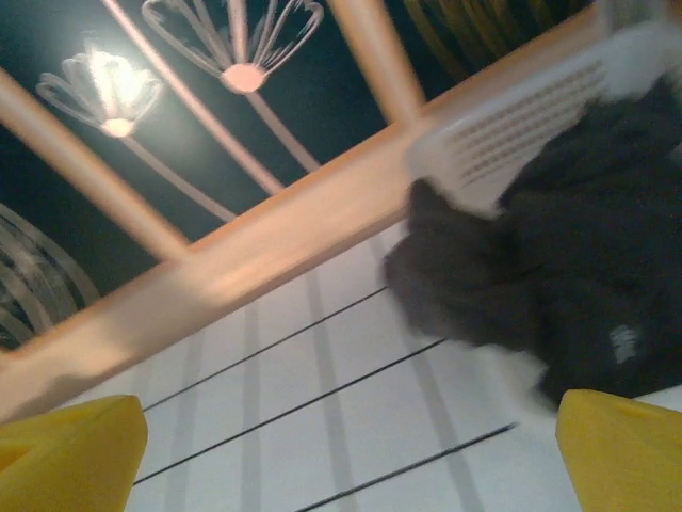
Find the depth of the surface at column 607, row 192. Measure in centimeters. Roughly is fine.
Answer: The camera is 34 cm from the surface at column 607, row 192.
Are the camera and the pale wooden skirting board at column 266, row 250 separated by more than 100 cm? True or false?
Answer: False
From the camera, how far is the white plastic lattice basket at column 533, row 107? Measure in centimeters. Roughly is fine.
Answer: The depth is 44 cm.
